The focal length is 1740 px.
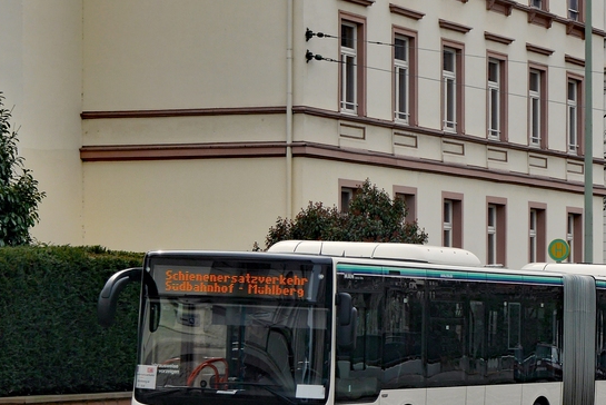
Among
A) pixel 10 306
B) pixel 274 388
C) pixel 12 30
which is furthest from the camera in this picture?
pixel 12 30

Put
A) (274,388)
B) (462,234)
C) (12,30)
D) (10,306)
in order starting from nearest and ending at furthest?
(274,388), (10,306), (12,30), (462,234)

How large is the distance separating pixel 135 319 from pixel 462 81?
17.4m

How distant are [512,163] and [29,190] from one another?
17383mm

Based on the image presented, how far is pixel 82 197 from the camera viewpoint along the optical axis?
3598 cm

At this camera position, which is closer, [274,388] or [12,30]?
[274,388]

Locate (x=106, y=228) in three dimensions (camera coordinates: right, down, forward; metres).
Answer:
(-4.05, 0.54, 35.93)

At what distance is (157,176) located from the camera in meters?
35.4

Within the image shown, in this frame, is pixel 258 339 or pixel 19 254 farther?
pixel 19 254

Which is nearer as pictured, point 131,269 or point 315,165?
point 131,269

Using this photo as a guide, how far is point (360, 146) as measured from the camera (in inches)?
1425

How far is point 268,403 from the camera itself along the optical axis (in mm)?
19122

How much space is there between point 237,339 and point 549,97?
88.1ft

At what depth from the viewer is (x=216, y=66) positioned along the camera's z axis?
34838 mm

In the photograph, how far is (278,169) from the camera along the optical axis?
34281mm

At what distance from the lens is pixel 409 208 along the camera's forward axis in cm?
3796

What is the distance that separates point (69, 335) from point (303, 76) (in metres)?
12.2

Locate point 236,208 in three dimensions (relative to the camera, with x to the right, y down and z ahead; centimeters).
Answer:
(-133, 12, 3472)

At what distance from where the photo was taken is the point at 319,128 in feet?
114

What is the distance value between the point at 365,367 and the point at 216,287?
2.00 metres

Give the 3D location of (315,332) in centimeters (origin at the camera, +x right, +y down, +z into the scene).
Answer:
(14, 144, 1936)

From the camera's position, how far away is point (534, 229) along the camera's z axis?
4441 cm

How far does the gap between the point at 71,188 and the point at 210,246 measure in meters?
3.14
